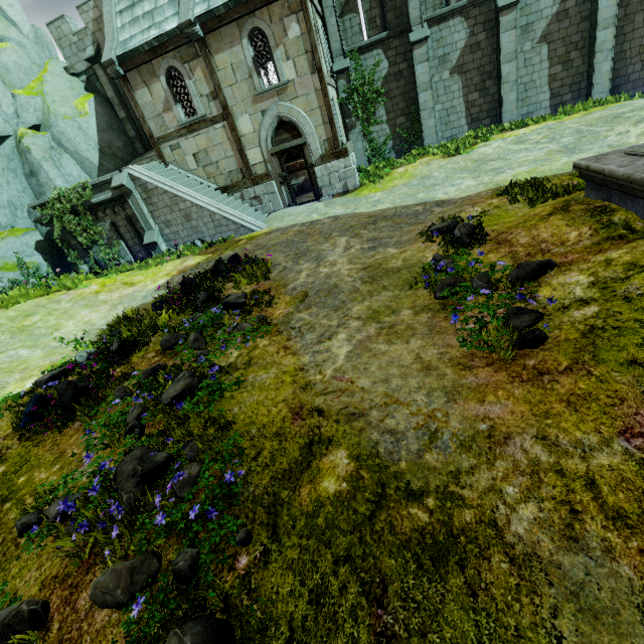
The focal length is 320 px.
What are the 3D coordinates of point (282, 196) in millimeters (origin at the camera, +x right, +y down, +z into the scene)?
(-1913, -6030, 15500)

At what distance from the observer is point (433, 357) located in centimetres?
408

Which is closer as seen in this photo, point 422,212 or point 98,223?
point 422,212

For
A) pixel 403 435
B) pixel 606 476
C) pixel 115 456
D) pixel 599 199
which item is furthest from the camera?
pixel 599 199

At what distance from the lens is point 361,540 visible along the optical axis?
2.55 m

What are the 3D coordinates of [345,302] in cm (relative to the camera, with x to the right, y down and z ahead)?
(44, -37, 603)

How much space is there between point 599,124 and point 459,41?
7.98 meters

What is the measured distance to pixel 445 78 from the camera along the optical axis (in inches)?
620

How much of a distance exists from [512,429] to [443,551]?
4.17ft

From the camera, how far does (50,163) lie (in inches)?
640

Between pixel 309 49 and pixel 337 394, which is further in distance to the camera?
pixel 309 49

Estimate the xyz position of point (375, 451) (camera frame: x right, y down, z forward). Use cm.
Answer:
(53, 128, 319)

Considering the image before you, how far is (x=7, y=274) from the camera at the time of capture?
1563cm

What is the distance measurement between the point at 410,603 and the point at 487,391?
205 centimetres

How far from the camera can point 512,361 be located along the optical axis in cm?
354

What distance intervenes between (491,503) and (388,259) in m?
5.51

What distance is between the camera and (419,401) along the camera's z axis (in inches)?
140

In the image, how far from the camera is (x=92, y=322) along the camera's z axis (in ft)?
32.8

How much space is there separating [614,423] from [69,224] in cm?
1993

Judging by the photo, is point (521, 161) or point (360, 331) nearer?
point (360, 331)

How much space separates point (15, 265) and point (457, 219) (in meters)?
20.4

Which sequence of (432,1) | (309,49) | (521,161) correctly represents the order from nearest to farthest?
1. (521,161)
2. (309,49)
3. (432,1)

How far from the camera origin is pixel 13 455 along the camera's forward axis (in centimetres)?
487
